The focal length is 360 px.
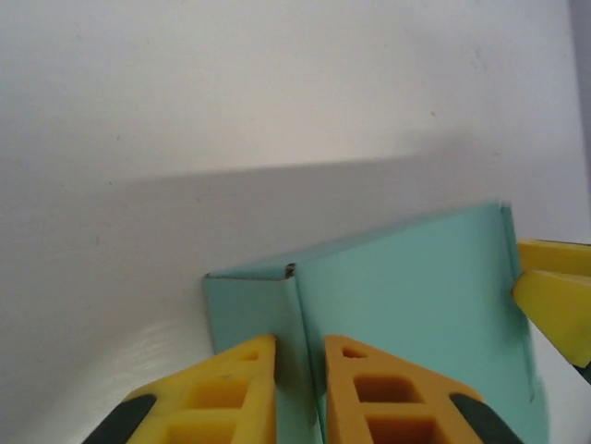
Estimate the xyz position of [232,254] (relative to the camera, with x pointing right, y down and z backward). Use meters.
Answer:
(-0.020, 0.011, -0.122)

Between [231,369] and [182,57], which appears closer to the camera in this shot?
[231,369]

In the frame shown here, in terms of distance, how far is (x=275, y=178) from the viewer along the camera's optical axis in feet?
0.45

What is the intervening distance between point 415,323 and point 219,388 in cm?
7.2

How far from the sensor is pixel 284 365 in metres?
0.08

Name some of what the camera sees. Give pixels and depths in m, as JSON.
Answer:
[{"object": "paper box", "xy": [415, 287], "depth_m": 0.118}]

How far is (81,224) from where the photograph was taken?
9.3 cm

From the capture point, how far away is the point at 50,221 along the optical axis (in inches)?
3.49

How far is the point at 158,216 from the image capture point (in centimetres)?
10.7

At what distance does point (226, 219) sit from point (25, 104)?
2.43 inches

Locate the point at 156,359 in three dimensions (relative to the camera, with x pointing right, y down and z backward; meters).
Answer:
(-0.039, 0.039, -0.103)

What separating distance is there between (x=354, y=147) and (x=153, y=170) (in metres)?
0.10

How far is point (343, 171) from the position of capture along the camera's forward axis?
163mm

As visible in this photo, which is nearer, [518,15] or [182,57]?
[182,57]

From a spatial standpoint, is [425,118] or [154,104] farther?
[425,118]

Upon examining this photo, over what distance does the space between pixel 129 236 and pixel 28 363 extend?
0.04m

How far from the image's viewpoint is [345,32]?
17.1cm

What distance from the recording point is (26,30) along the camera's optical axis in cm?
8.8
